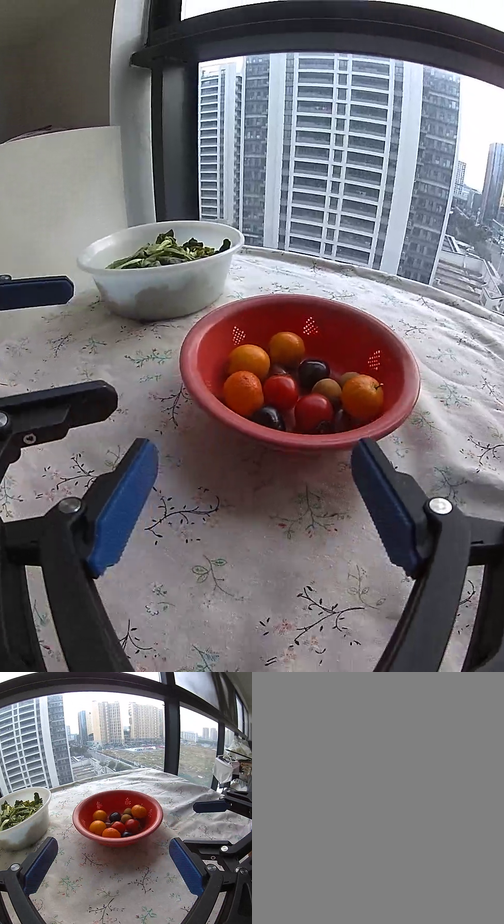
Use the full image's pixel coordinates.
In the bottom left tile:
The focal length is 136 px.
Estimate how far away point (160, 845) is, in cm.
30.0
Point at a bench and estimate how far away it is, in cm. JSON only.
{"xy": [108, 889], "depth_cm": 21.3}
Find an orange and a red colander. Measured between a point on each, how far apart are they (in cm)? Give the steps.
Orange: at (98, 827), depth: about 32.5 cm
Red colander: at (117, 841), depth: about 24.3 cm
Gap in the image plane: about 4.6 cm
Depth gap = 32.5 - 24.3 = 8.2 cm
Straight-line distance = sqrt(gap in the image plane^2 + depth gap^2) = sqrt(4.6^2 + 8.2^2) = 9.4 cm
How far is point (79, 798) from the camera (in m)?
0.543
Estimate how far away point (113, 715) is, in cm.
64.6
